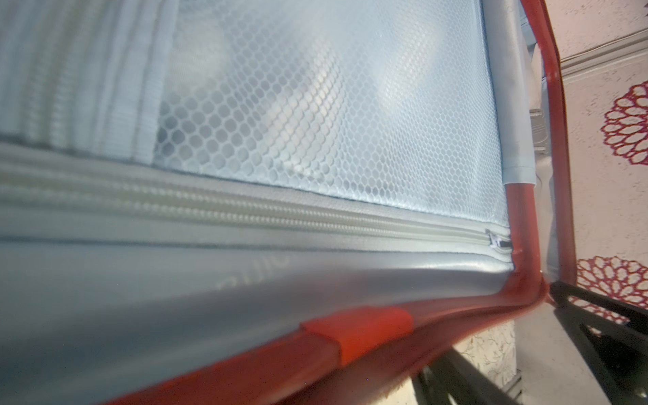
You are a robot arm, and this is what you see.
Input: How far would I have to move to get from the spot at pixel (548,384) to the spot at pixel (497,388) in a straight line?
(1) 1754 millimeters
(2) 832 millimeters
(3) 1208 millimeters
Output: 2
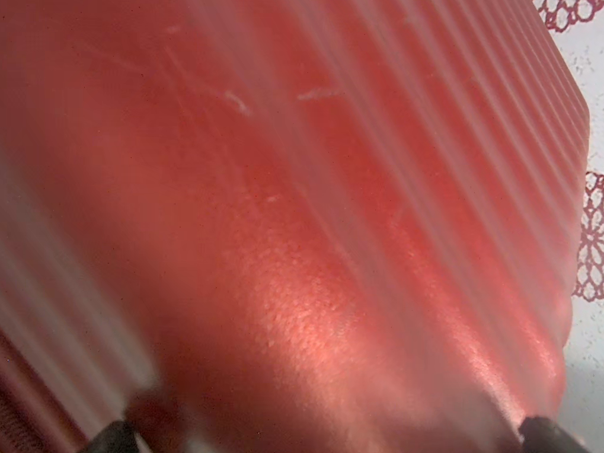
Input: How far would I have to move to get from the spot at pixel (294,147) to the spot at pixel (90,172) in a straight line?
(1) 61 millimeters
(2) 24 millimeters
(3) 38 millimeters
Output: 3
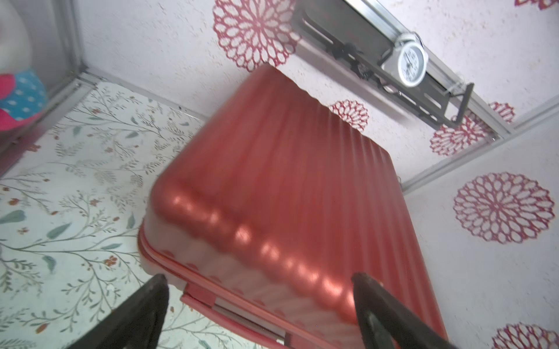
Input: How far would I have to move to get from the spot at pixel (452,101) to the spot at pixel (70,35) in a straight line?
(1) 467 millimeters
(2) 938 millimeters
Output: 2
